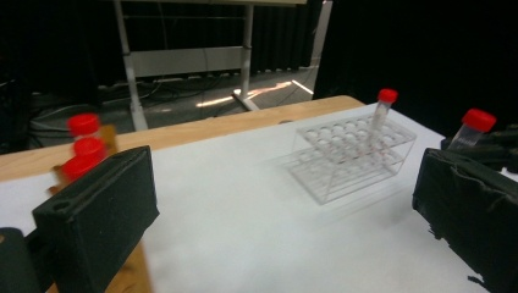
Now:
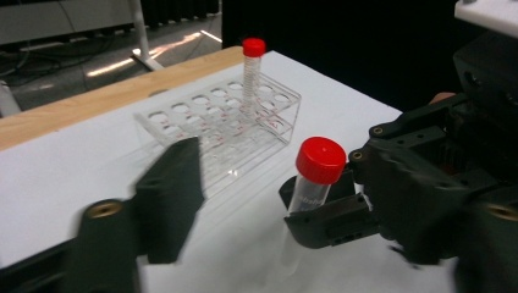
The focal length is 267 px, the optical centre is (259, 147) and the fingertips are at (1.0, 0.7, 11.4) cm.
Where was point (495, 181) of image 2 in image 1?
out of view
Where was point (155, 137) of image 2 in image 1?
[313, 145]
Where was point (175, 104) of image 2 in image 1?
[322, 127]
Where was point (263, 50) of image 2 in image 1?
[394, 98]
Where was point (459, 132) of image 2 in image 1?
out of view
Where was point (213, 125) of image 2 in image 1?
[351, 144]
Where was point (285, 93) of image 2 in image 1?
[402, 132]
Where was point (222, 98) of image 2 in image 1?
[355, 128]
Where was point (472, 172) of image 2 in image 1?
out of view
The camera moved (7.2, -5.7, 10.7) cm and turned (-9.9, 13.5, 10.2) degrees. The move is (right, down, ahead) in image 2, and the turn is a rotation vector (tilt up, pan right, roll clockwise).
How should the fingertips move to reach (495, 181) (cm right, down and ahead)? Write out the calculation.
Same point in image 1: out of view, so can't triangulate
Depth by eye ≈ 11.0 cm
Right of the camera ≈ 9.9 cm
Down from the camera ≈ 1.4 cm
Offset = (right, down, depth) − fingertips = (9.9, 1.4, 11.0) − (1.0, 0.7, 11.4) = (8.9, 0.7, -0.4) cm
Between the fingers? no
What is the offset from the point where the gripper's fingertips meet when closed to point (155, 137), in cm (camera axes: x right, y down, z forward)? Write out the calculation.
Same point in image 1: (313, 145)
Lens distortion: small
Without the rotation = (313, 145) rotated by (9.9, -13.5, -10.2) degrees = (245, 95)
Disparity in x = 245 − 155 = 90 px
Pixels from centre = 245 − 259 = -14 px
Depth = (focal length × move right − pixels from centre × move ahead) / disparity = (267 × 7.2 − (-14) × 10.7) / 90 = (1922.4 − (-149.8)) / 90 = 2072.2 / 90 = 23.0 cm
Right of the camera = (x − centre x) × depth / focal length = (155 − 259) × 23.0 / 267 = -9.0 cm
Down from the camera = (y − centre y) × depth / focal length = (137 − 147) × 23.0 / 267 = -0.9 cm
Offset = (right, down, depth) − fingertips = (-9.0, -0.9, 23.0) − (1.0, 0.7, 11.4) = (-10.0, -1.6, 11.6) cm
Between the fingers? no
